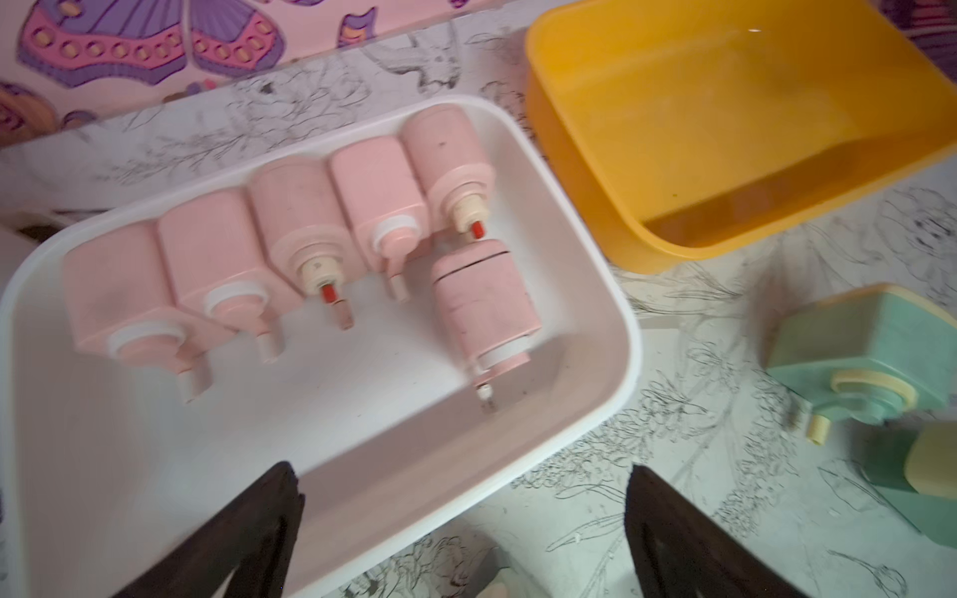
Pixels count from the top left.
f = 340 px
Which way should the gripper drift, left or right, to bump into the yellow bin at pixel x=719, y=117?

right

Panning which way, left or right, would carry the pink sharpener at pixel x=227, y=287 out of view before it ever reaches the centre?

right

